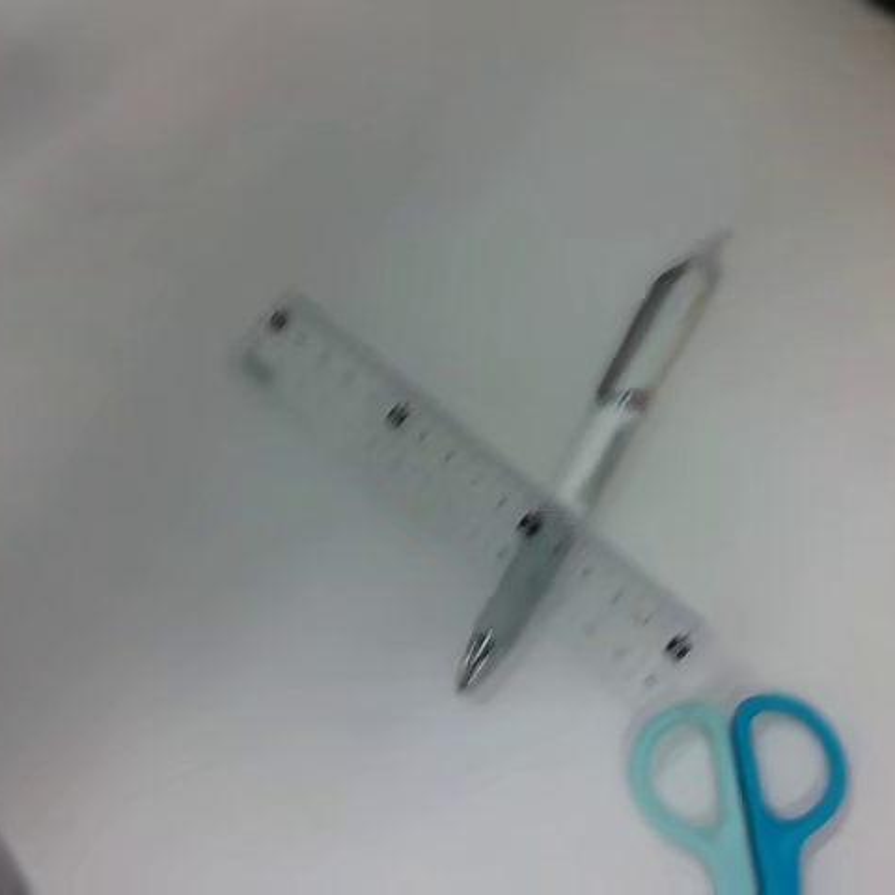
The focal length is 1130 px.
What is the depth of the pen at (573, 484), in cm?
32.0
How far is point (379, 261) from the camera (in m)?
0.335
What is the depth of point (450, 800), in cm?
28.8
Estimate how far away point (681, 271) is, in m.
0.318
